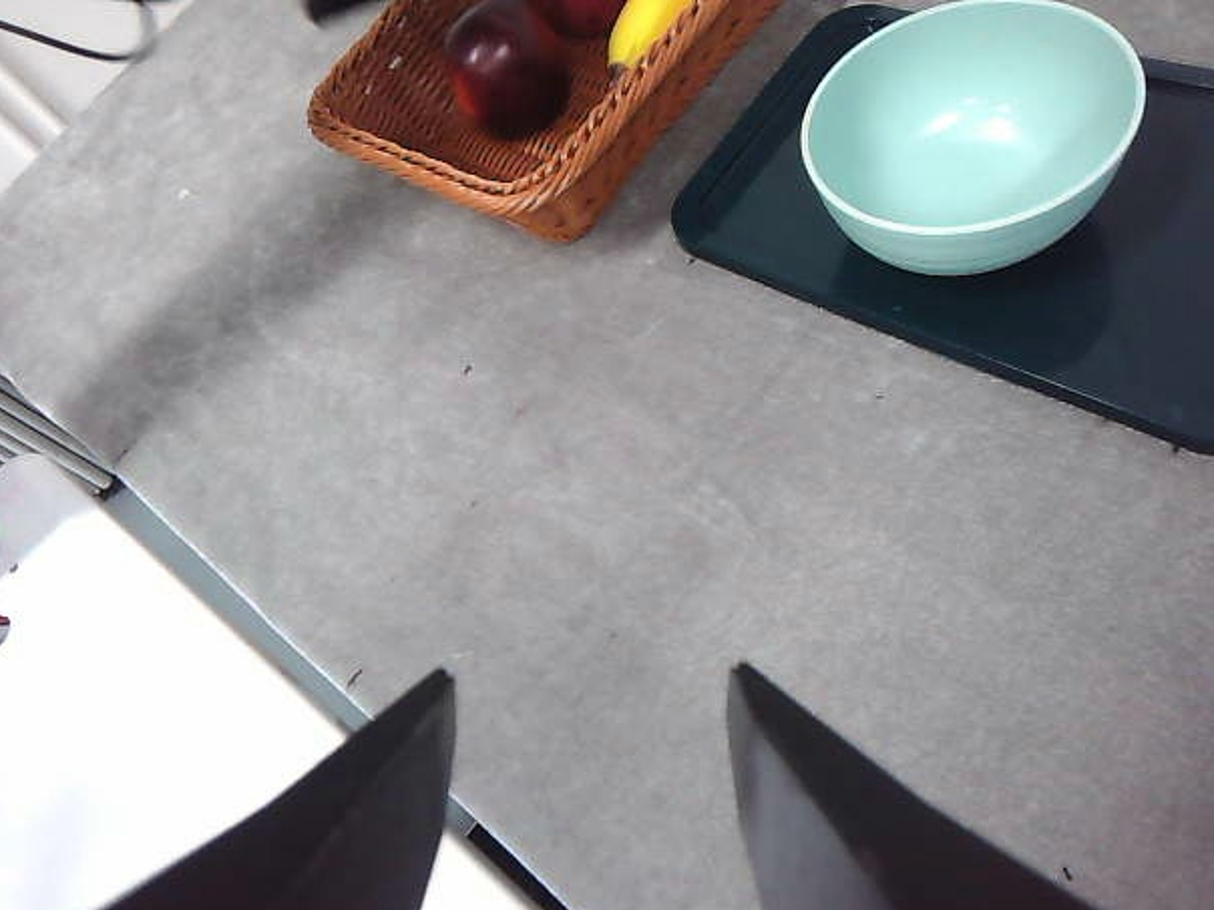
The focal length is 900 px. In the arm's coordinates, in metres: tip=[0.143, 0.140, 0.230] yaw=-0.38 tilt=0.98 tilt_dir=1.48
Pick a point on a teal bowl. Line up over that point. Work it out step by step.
Teal bowl: pixel (969, 129)
Going straight down, the gripper lands at: (837, 898)
Offset right in the picture: about 0.099 m
Offset up in the picture: about 0.300 m
Picture right, in the arm's axes = (cos(yaw), sin(yaw)) = (cos(-0.38), sin(-0.38)) = (0.929, -0.371)
Picture up, in the arm's axes = (-sin(yaw), cos(yaw)) = (0.371, 0.929)
Move = offset right * picture right + offset up * picture up = 0.099 * (0.929, -0.371) + 0.300 * (0.371, 0.929) = (0.203, 0.242) m
Goal = tip + move = (0.143, 0.140) + (0.203, 0.242) = (0.346, 0.382) m
Distance to move = sqrt(0.203^2 + 0.242^2) = 0.316 m
Lined up before the move (within 0.02 m)? 0.316 >= 0.02, so no
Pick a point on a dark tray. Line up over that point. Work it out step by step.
Dark tray: pixel (1100, 322)
Going straight down, the gripper lands at: (837, 898)
Offset right in the picture: about 0.124 m
Offset up in the picture: about 0.195 m
Picture right, in the arm's axes = (cos(yaw), sin(yaw)) = (cos(-0.38), sin(-0.38)) = (0.929, -0.371)
Picture up, in the arm's axes = (-sin(yaw), cos(yaw)) = (0.371, 0.929)
Move = offset right * picture right + offset up * picture up = 0.124 * (0.929, -0.371) + 0.195 * (0.371, 0.929) = (0.188, 0.135) m
Goal = tip + move = (0.143, 0.140) + (0.188, 0.135) = (0.331, 0.275) m
Distance to move = sqrt(0.188^2 + 0.135^2) = 0.231 m
Lined up before the move (within 0.02 m)? 0.231 >= 0.02, so no
